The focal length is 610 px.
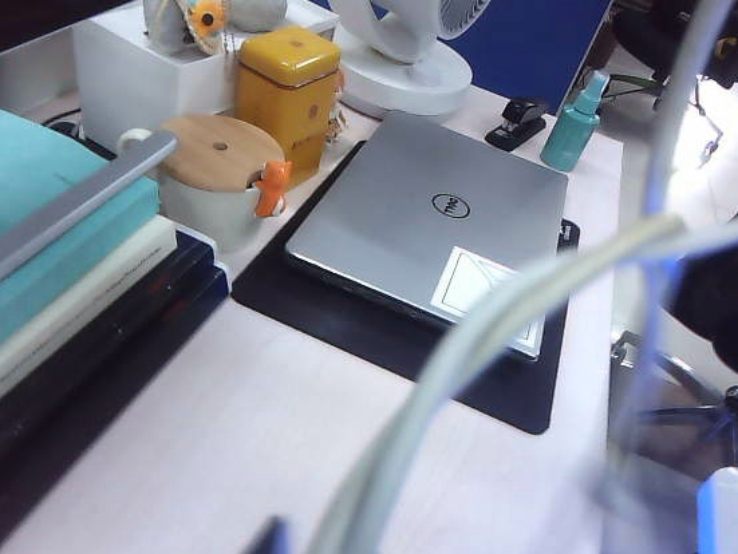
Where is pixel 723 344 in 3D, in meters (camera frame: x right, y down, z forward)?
(0.640, 0.122, 1.094)

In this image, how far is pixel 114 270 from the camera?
0.384 meters

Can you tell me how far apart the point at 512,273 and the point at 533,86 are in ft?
7.046

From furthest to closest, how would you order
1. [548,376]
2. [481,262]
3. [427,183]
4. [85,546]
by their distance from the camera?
[427,183] → [481,262] → [548,376] → [85,546]

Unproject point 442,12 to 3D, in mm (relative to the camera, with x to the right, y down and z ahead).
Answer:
(85, -303, 707)

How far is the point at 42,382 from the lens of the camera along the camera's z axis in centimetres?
33.9

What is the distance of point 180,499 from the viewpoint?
1.163 feet

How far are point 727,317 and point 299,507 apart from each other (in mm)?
998

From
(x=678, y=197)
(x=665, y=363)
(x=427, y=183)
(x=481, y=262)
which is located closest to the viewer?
(x=481, y=262)

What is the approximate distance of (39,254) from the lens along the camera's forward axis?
34.3cm

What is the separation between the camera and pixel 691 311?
1.158 m

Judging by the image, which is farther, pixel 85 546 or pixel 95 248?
pixel 95 248

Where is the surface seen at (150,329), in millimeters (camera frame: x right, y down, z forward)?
(-144, 35, 404)

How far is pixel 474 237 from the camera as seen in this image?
58.1 cm

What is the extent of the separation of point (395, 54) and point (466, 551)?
0.590m

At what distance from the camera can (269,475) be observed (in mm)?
378

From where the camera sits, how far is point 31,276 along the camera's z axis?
33.2cm

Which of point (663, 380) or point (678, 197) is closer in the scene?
point (663, 380)

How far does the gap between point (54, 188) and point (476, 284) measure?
32.9 centimetres

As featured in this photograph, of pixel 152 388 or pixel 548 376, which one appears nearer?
pixel 152 388

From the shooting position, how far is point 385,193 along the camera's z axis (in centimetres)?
60.0

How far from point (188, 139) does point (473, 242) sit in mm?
268

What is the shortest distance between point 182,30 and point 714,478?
1.799 ft
